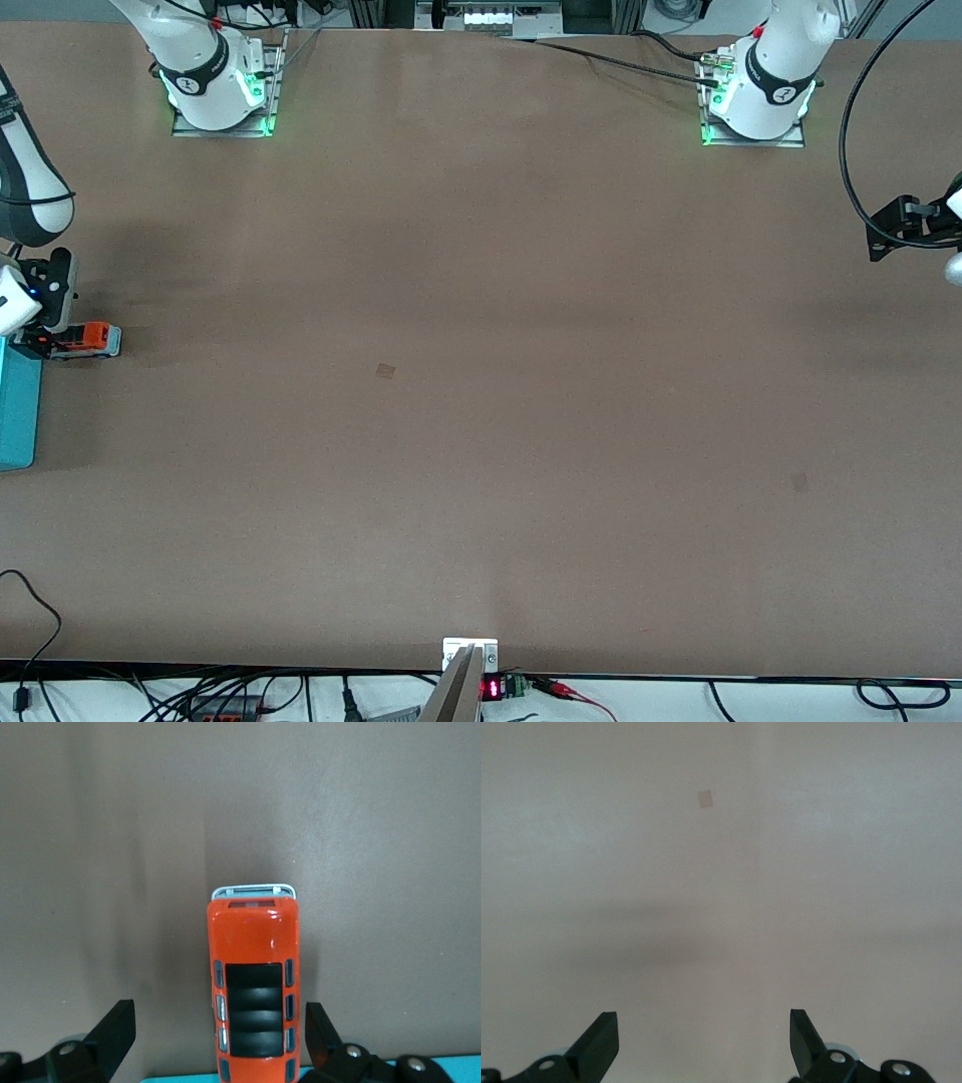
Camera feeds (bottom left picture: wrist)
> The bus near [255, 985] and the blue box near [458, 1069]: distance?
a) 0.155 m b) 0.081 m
a
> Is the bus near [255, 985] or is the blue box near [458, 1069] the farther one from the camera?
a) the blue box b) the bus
a
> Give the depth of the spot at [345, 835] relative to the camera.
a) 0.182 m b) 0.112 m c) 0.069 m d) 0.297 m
a
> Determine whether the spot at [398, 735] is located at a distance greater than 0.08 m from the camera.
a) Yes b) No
a
